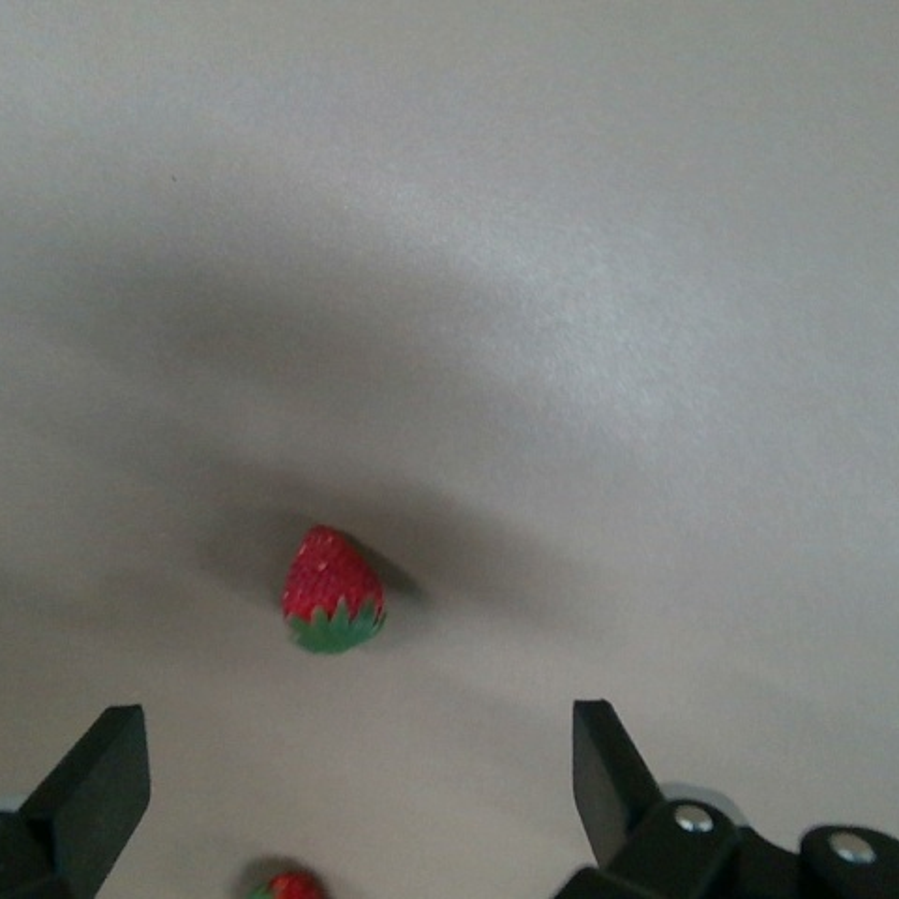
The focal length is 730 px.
Prompt: What about the red strawberry near (x=332, y=590), within 6 cm of the jaw tips?
Options: No | Yes
Response: Yes

